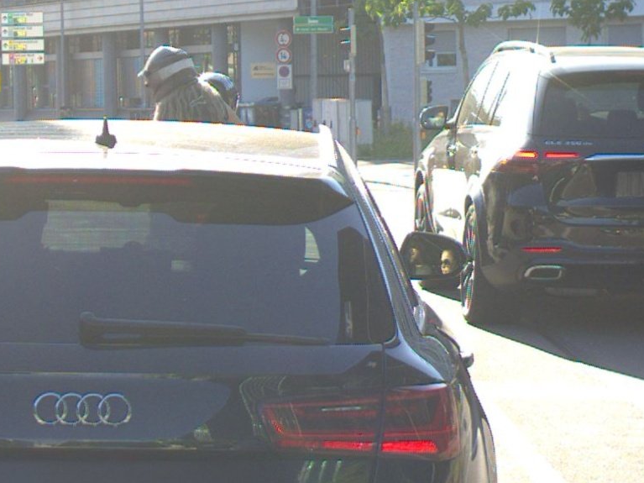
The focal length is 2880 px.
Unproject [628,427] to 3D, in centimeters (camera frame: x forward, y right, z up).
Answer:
(1318, 139, -84)

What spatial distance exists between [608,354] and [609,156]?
1212 millimetres

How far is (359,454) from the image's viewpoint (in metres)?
5.97

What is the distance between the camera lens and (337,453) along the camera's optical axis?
5.92 meters

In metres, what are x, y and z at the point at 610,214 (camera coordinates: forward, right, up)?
(16.87, 1.69, 0.16)

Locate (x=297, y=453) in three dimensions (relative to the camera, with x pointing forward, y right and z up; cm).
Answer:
(599, -5, -44)

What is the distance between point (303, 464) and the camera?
5954 mm

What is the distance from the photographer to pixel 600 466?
38.8 feet

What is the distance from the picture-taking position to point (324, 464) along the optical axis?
5.96 metres

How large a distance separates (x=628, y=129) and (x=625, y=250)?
73 cm

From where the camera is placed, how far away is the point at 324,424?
19.5 feet

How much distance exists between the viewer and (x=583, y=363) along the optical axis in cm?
1607

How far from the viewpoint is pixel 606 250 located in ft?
55.4

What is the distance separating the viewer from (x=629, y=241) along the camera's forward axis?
16.9 meters
